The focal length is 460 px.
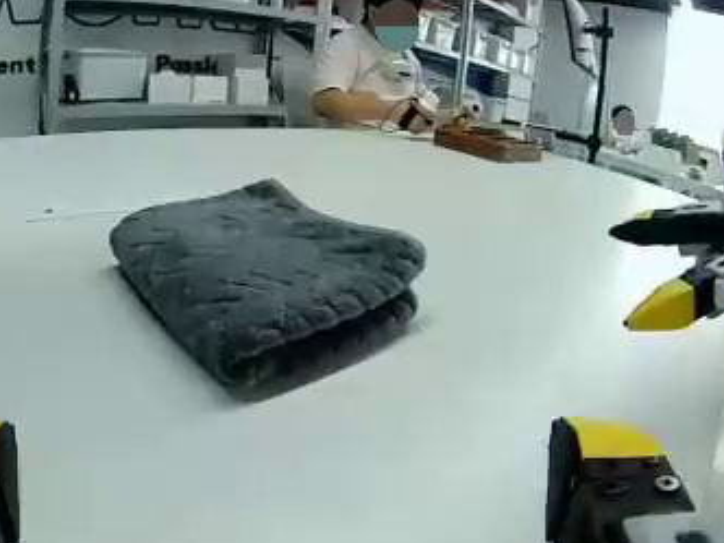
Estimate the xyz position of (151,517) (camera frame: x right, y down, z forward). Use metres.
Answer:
(-0.083, 0.107, 0.161)

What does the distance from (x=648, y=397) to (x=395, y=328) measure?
0.21m

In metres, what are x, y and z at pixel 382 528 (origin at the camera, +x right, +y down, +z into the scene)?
(0.014, 0.114, 0.183)

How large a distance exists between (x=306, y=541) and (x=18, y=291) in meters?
0.29

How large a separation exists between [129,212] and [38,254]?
0.484 feet

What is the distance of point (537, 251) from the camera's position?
570mm

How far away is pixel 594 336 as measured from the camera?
0.38 metres

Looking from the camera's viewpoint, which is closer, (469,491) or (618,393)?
(469,491)

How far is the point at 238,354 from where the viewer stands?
0.24m

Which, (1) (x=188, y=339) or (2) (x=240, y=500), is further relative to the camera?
(1) (x=188, y=339)

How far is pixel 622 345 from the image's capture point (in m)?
0.37

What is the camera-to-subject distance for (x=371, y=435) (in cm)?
23.9

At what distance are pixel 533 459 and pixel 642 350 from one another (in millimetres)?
208

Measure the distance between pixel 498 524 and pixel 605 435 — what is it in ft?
0.40

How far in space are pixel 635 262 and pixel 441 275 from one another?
35.6cm

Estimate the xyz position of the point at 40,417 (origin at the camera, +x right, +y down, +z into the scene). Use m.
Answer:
(-0.163, 0.082, 0.189)

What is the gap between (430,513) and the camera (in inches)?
7.65

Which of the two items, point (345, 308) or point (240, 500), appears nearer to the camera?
point (240, 500)

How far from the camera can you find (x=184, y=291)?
277mm

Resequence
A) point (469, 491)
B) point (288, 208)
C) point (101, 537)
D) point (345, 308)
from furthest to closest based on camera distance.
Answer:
point (288, 208) > point (345, 308) > point (469, 491) > point (101, 537)

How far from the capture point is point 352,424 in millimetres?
244

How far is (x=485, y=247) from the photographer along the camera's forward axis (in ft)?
1.82

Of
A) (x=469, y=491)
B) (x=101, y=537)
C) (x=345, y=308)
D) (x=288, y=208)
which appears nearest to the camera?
(x=101, y=537)
